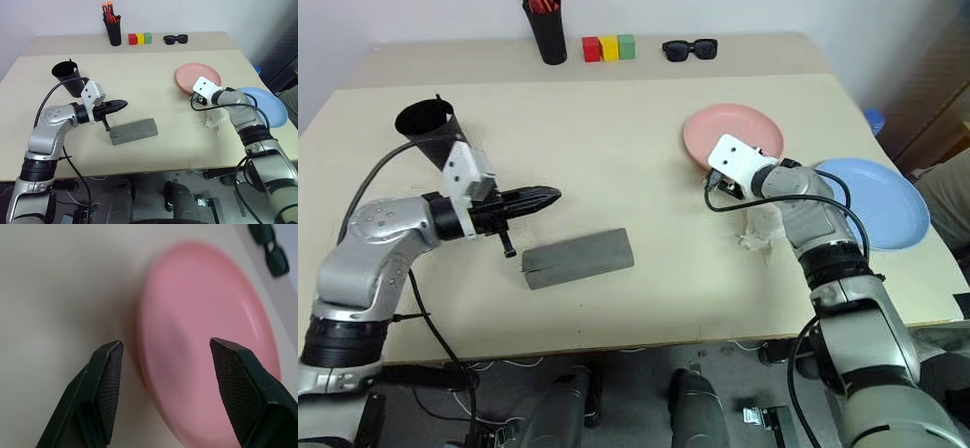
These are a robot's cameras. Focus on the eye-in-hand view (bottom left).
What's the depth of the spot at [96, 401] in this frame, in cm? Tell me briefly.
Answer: Looking through the camera, the spot at [96, 401] is about 6.1 cm away.
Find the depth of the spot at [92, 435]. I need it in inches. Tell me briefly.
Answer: The spot at [92, 435] is at a depth of 2.5 in.
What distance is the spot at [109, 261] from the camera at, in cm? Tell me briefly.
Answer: The spot at [109, 261] appears at a camera distance of 14.2 cm.
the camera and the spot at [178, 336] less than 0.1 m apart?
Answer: No
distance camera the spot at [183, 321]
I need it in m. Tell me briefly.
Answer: The camera is separated from the spot at [183, 321] by 0.164 m.
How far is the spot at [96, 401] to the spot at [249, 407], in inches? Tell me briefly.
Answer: The distance of the spot at [96, 401] from the spot at [249, 407] is about 2.1 in.
